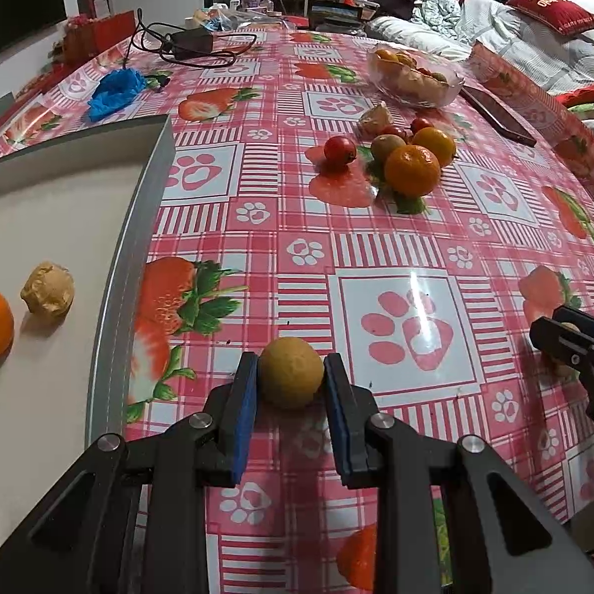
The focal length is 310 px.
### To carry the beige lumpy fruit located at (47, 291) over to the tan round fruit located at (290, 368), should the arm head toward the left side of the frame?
no

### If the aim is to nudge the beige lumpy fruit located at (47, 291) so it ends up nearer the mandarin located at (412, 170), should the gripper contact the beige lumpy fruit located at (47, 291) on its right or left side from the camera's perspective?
left

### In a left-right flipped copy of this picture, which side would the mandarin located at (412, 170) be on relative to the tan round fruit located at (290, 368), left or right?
left

